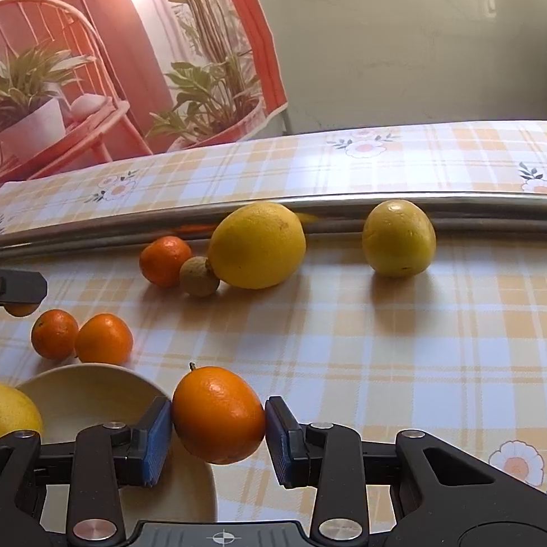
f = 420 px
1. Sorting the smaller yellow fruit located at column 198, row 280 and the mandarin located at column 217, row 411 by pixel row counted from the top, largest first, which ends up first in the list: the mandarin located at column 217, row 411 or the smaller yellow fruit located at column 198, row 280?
The mandarin.
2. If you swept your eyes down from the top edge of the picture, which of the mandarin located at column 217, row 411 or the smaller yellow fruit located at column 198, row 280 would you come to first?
The smaller yellow fruit.
